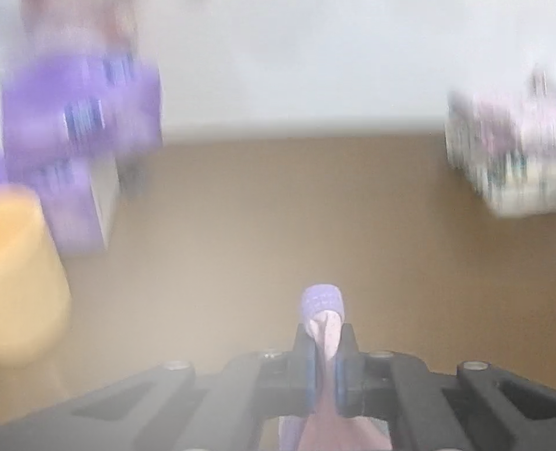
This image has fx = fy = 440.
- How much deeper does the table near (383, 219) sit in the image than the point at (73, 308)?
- 4.1 in
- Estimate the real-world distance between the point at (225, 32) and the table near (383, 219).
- 12.0 in
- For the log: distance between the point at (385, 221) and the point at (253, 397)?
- 13.3 in
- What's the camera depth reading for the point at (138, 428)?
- 2.7 in
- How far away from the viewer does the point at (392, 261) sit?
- 13.9 in
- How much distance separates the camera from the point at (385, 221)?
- 15.8 in
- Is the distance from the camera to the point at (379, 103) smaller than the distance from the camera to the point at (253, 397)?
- No
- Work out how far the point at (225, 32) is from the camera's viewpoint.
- 19.7 in
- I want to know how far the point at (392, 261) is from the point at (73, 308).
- 10.2 in
